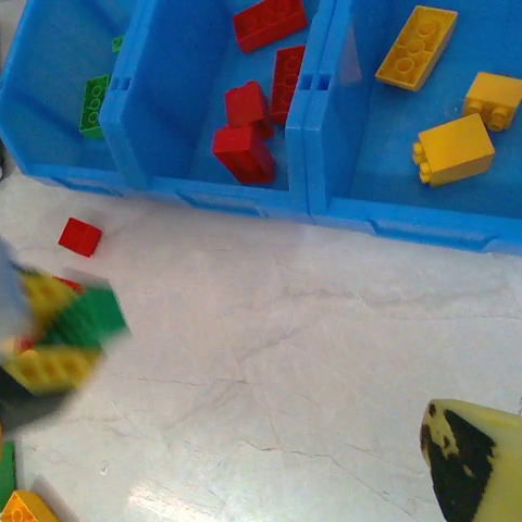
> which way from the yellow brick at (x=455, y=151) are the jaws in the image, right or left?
Left.
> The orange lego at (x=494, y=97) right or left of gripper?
Right.
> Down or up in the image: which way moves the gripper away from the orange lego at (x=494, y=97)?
Down.
